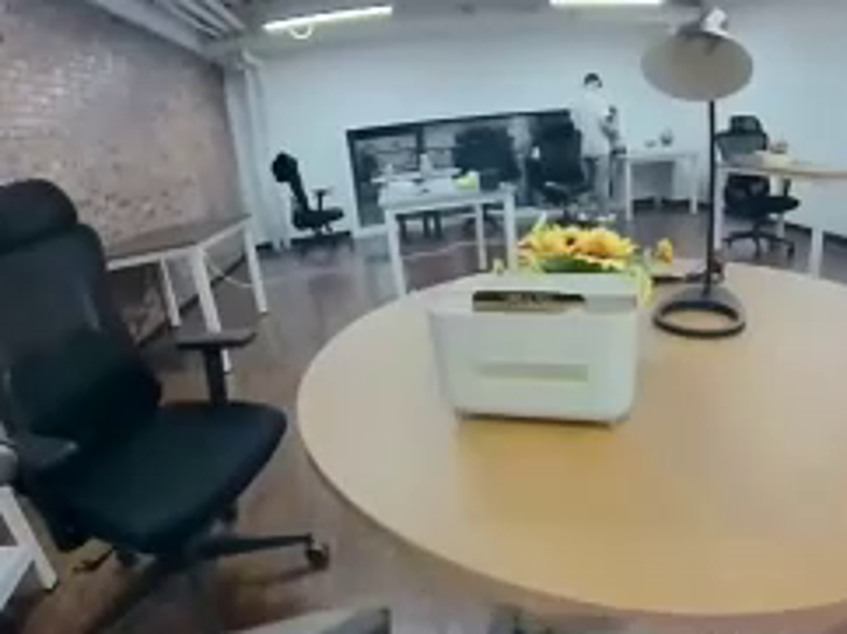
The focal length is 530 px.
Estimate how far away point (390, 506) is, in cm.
45.1
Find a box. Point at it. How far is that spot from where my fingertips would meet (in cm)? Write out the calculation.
Where the fingertips would meet: pixel (415, 604), depth ≈ 10.7 cm
Box: pixel (540, 345), depth ≈ 49.9 cm
Forward = object depth − fingertip depth = 49.9 − 10.7 = 39.2 cm
Right of the fingertips ≈ 9.5 cm
Down from the fingertips ≈ -6.3 cm
Total distance = √(forward² + right² + down²) = √(39.2² + 9.5² + (-6.3)²) = 40.8 cm
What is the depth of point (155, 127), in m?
3.803
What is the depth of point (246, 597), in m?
1.297
